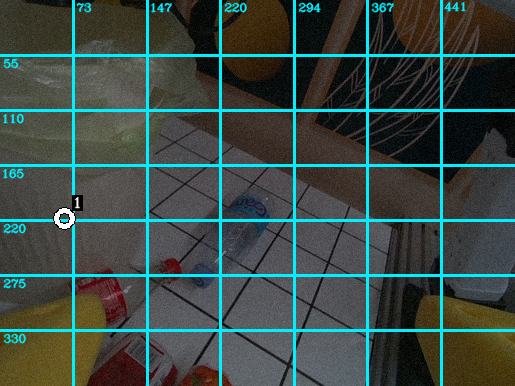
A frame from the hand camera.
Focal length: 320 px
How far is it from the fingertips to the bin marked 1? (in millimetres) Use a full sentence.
From the end effector fingertips to the bin marked 1 it is 269 millimeters.
